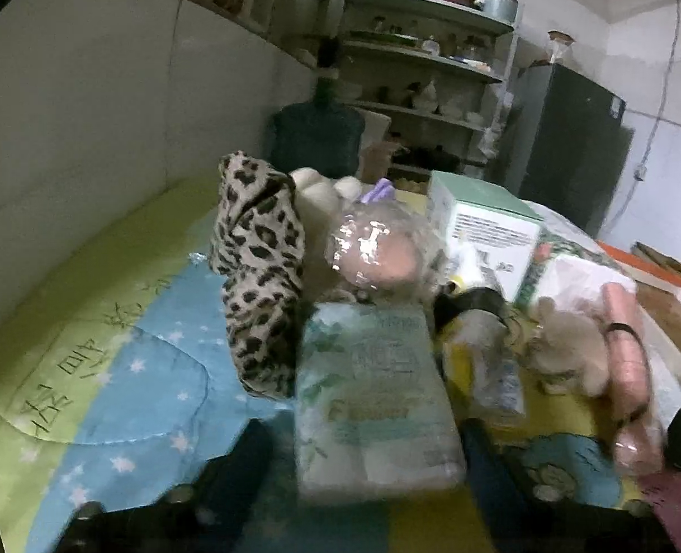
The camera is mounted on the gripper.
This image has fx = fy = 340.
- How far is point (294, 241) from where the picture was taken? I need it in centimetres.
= 12.5
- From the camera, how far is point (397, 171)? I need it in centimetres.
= 187.7
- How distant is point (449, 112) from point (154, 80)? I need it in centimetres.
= 180.5
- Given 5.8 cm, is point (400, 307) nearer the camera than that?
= No
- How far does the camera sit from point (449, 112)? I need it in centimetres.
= 173.8
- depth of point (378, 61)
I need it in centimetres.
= 180.2
